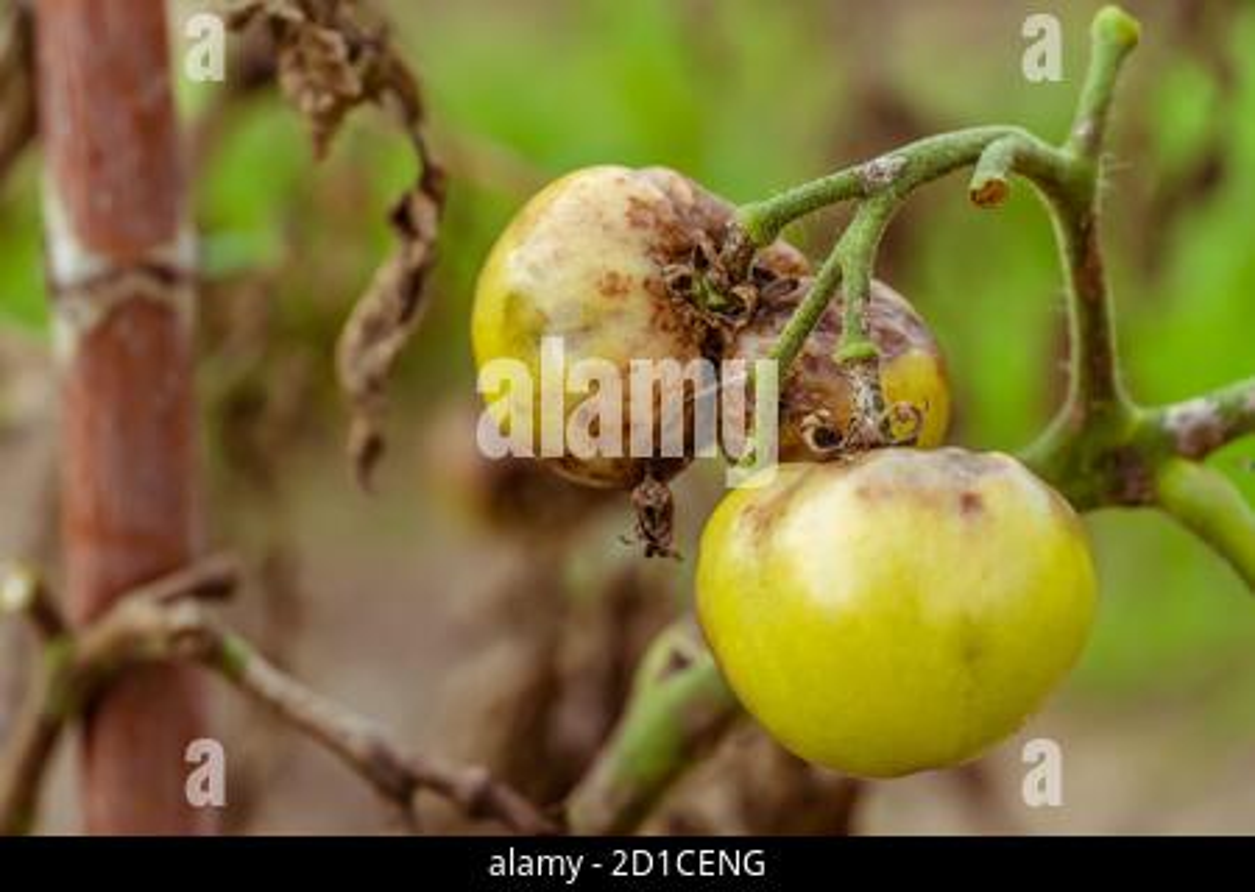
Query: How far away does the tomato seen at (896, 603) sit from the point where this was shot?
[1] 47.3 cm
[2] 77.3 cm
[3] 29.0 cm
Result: 1
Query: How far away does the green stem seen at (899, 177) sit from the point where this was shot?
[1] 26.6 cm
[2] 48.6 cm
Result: 2
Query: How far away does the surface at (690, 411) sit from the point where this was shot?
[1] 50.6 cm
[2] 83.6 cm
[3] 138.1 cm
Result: 1
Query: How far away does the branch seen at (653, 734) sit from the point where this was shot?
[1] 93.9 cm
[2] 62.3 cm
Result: 2
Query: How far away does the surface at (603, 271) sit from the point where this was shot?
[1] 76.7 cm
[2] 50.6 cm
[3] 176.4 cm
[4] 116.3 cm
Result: 2
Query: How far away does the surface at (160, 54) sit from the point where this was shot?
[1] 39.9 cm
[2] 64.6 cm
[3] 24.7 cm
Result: 2
